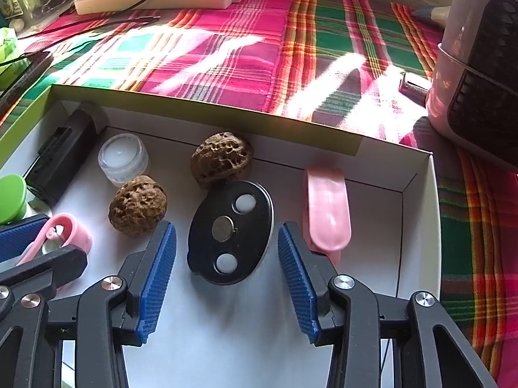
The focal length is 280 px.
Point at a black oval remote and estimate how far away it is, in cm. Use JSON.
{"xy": [230, 230], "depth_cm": 10.5}
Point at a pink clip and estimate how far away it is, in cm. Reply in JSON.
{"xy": [327, 223], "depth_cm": 10.5}
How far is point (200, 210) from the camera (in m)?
0.126
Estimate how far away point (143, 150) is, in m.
0.147
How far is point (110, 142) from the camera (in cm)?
15.0
